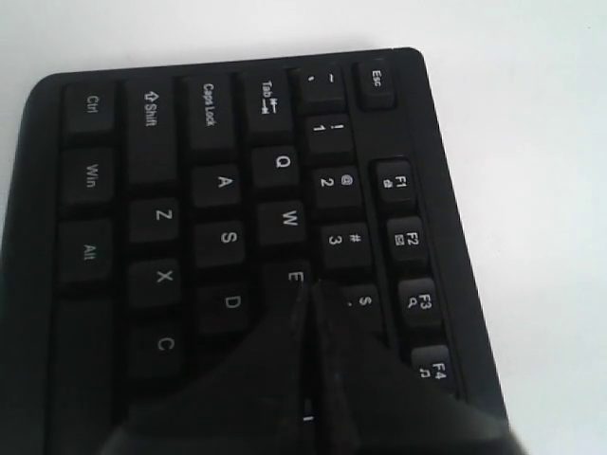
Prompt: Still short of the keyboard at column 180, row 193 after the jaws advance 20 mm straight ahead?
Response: yes

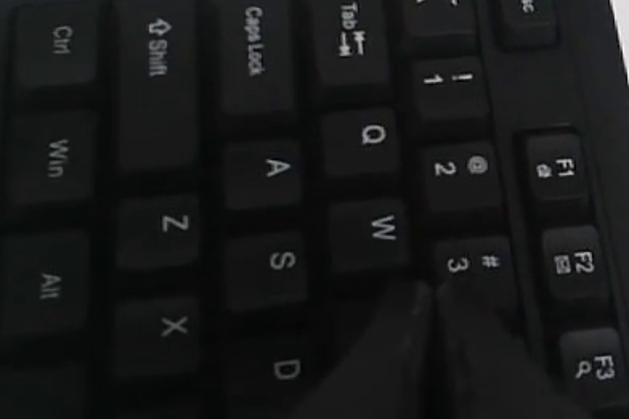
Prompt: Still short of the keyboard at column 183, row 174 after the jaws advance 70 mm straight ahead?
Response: no

